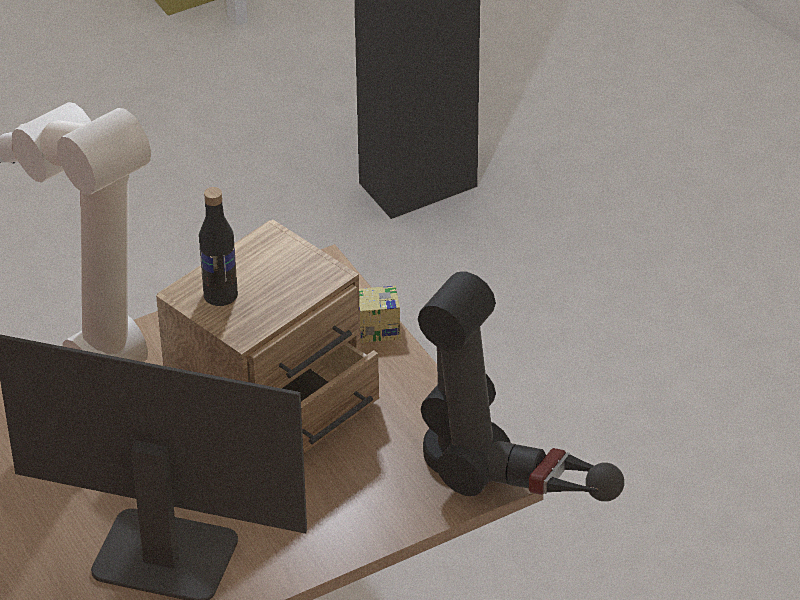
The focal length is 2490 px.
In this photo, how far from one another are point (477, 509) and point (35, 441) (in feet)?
2.542

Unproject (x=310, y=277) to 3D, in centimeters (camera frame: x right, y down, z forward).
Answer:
(-15.8, -4.0, 437.6)

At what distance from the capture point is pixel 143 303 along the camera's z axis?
596.9 centimetres

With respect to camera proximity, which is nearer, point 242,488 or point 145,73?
point 242,488

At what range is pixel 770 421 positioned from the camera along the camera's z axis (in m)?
5.652

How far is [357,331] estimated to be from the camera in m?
4.444

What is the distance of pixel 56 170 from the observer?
432.3cm

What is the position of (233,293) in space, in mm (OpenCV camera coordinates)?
(-289, -11, 4319)

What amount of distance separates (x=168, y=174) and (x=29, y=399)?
231.4 centimetres

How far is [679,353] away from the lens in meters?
5.822

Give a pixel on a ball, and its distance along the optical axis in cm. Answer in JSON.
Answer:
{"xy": [605, 481], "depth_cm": 421.8}

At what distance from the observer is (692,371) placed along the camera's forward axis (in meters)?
5.776

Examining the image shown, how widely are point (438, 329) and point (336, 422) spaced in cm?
32.1

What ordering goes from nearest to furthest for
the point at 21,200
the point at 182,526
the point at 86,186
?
the point at 86,186, the point at 182,526, the point at 21,200

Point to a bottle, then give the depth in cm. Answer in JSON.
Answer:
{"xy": [217, 252], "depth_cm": 424.0}

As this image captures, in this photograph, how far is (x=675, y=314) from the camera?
5923mm

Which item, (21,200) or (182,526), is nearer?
(182,526)

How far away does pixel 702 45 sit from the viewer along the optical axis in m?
6.723

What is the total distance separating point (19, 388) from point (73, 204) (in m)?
2.231
